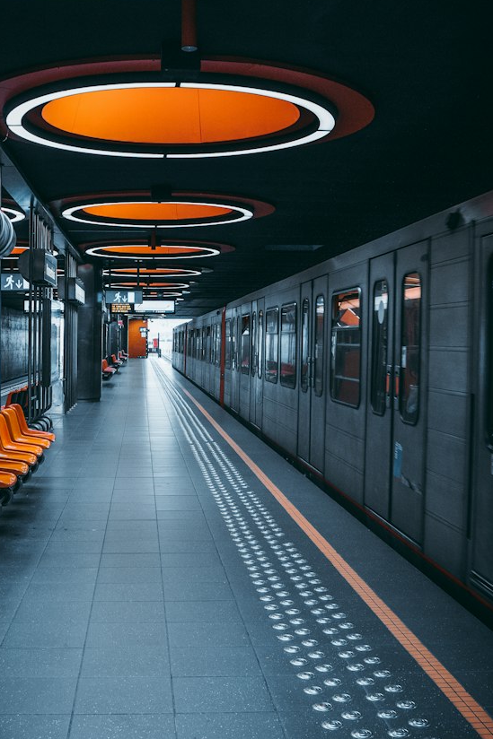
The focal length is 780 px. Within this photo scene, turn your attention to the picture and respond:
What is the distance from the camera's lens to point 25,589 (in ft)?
16.1

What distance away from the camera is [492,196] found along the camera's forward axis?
4.41 meters

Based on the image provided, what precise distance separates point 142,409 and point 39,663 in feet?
52.3

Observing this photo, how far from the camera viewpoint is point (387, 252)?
6.47 m

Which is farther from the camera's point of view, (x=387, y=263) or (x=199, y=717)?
(x=387, y=263)

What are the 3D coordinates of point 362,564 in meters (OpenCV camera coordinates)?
(0.80, 1.37, 5.71)

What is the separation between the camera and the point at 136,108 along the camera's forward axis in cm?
824

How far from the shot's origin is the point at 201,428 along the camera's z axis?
1566 cm

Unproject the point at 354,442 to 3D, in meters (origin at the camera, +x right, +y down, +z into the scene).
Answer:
(1.00, 0.68, 7.55)

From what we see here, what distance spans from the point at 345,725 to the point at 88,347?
1919 cm

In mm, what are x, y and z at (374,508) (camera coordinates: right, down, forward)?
(1061, 1166, 6835)

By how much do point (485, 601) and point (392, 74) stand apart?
13.6ft

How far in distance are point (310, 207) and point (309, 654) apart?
9715mm

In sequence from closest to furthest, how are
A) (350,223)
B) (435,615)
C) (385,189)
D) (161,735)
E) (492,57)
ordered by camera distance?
1. (161,735)
2. (435,615)
3. (492,57)
4. (385,189)
5. (350,223)

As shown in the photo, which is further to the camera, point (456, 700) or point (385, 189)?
point (385, 189)

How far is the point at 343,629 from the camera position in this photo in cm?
440

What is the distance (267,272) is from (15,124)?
1789 centimetres

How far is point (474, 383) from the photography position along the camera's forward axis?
470 centimetres

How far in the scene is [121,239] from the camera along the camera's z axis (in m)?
17.1

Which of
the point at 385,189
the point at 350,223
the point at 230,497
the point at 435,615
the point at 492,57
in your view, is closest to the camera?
the point at 435,615

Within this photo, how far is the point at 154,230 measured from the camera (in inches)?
603

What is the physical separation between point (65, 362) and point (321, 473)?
11.4m

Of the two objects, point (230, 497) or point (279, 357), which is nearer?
point (230, 497)
